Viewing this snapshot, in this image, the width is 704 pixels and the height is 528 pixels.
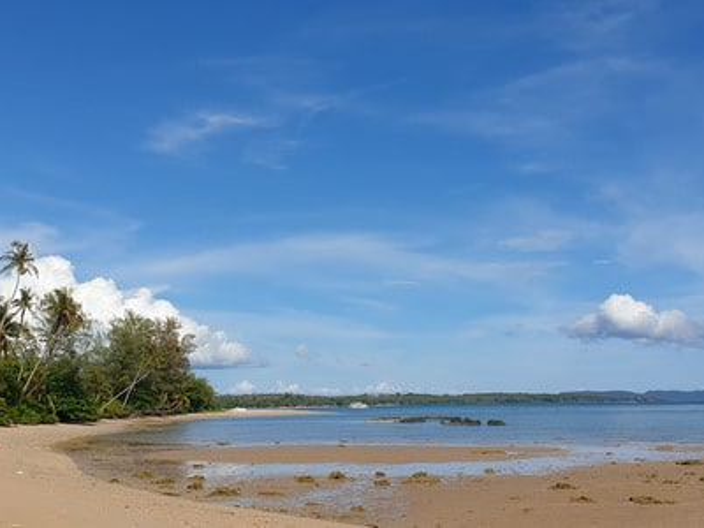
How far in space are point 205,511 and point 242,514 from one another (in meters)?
1.06

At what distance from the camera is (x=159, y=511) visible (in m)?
20.2

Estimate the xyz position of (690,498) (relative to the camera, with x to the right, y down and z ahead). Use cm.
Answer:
(1017, 705, 2366)

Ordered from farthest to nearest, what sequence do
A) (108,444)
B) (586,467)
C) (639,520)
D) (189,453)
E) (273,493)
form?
(108,444) → (189,453) → (586,467) → (273,493) → (639,520)

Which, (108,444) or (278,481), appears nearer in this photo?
(278,481)

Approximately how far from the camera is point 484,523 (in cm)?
2028

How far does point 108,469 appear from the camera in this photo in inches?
1443

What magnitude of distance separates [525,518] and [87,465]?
24.7m

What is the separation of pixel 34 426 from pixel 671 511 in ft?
216

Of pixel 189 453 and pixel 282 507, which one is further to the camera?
pixel 189 453

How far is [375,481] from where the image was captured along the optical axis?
3064 cm

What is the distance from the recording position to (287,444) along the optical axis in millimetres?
59031

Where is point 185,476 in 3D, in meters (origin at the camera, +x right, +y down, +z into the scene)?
(-6.86, 8.78, 33.51)

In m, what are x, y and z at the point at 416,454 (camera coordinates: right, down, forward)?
(3.73, 11.03, 46.20)

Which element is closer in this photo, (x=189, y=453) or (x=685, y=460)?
(x=685, y=460)

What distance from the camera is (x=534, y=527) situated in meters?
19.5

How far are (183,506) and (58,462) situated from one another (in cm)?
1979

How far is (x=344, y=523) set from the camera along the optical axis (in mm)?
19948

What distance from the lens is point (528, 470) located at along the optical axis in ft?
112

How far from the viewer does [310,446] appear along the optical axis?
185 ft

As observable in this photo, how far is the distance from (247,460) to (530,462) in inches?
584

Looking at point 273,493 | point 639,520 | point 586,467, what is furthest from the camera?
point 586,467

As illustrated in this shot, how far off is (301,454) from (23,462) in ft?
52.1
